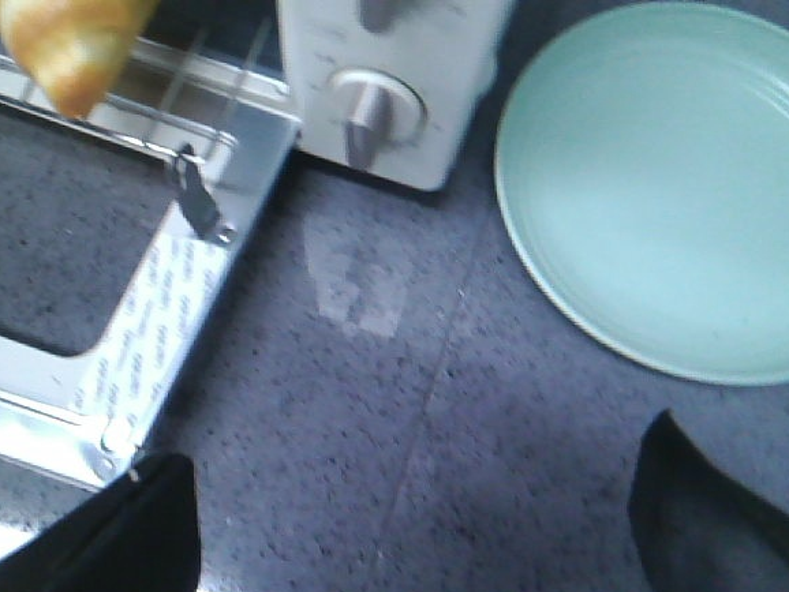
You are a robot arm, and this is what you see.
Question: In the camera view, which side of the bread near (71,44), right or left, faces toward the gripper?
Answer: right

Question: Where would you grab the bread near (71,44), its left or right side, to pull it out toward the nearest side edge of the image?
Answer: left

